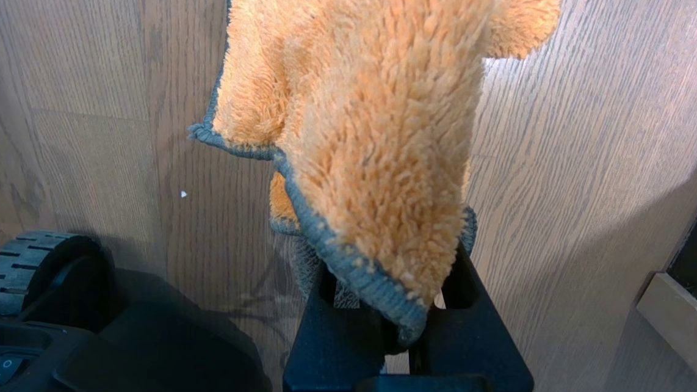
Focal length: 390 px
the depth at the spot at (101, 87)? Roughly is fine. Tell me briefly.

41 cm.

i need the depth for the spot at (592, 239)
Roughly is fine. Tell me briefly.

Close to 48 cm.

What's the depth to the spot at (552, 361)? Roughly is fine. Tell me briefly.

About 56 cm from the camera.

